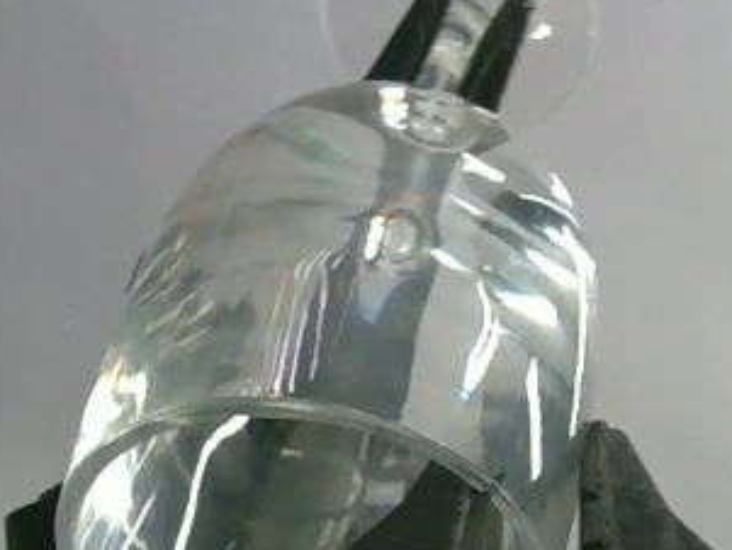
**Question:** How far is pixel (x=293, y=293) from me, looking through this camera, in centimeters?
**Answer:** 13.9

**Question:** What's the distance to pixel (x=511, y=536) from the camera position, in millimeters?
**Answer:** 120

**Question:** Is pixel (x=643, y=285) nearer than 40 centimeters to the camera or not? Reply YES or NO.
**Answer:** NO.

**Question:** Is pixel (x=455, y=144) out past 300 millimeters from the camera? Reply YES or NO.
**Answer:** NO.

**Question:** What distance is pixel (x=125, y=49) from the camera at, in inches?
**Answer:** 31.0

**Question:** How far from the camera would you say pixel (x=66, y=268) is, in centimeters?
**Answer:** 82.2

